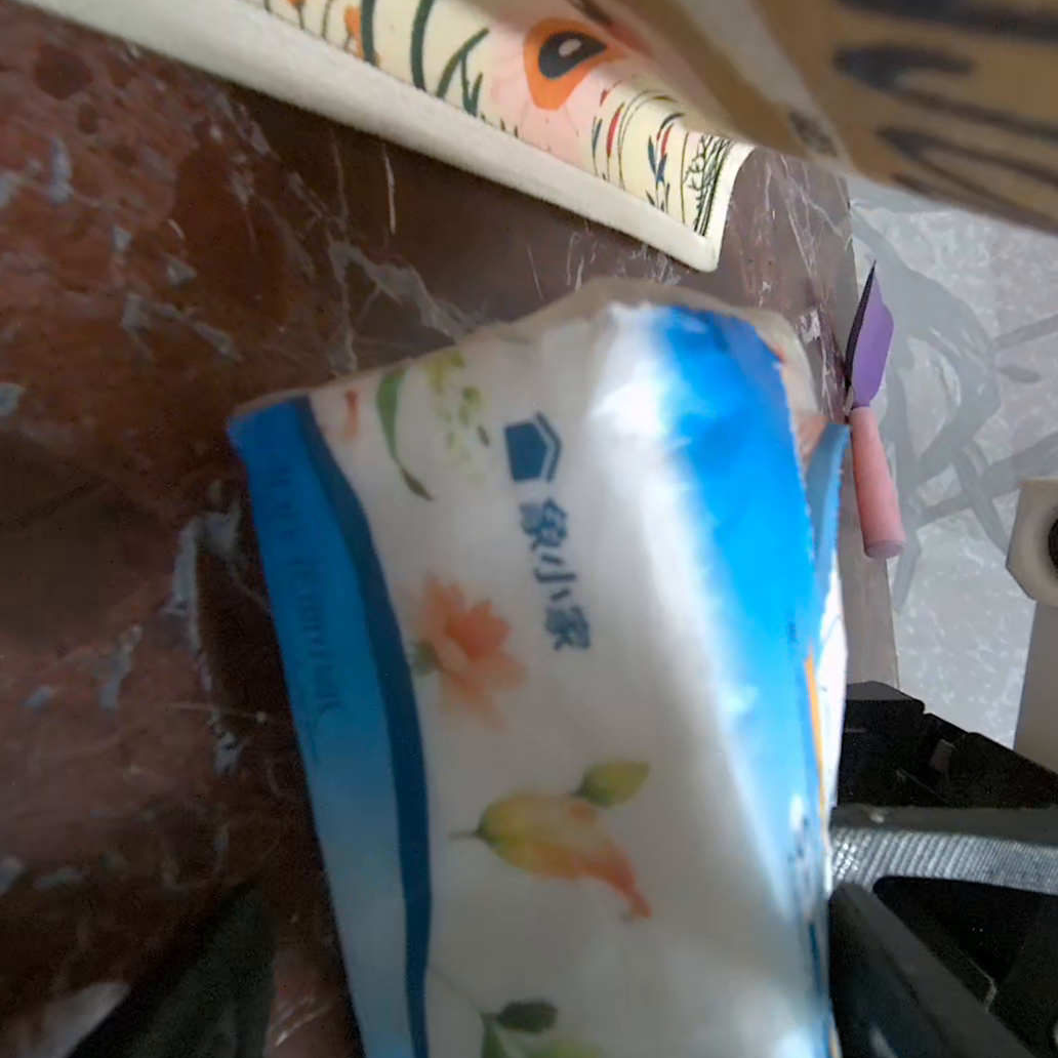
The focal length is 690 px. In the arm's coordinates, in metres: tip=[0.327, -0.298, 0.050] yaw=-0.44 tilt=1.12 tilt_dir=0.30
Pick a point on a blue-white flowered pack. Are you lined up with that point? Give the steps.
Blue-white flowered pack: at (547, 512)
Going straight down, the gripper lands at: (554, 918)
Error right in the image ~ -0.026 m
Error up in the image ~ 0.048 m
Image right, in the arm's axes = (cos(yaw), sin(yaw)) = (cos(-0.44), sin(-0.44)) = (0.905, -0.426)
Image up, in the arm's axes = (-sin(yaw), cos(yaw)) = (0.426, 0.905)
Move = error right * image right + error up * image up = -0.026 * (0.905, -0.426) + 0.048 * (0.426, 0.905) = (-0.003, 0.055) m
Goal = tip + move = (0.327, -0.298) + (-0.003, 0.055) = (0.324, -0.243) m
Length of the move = sqrt((-0.003)**2 + 0.055**2) = 0.055 m
Lined up (within 0.02 m)? 0.055 >= 0.02, so no
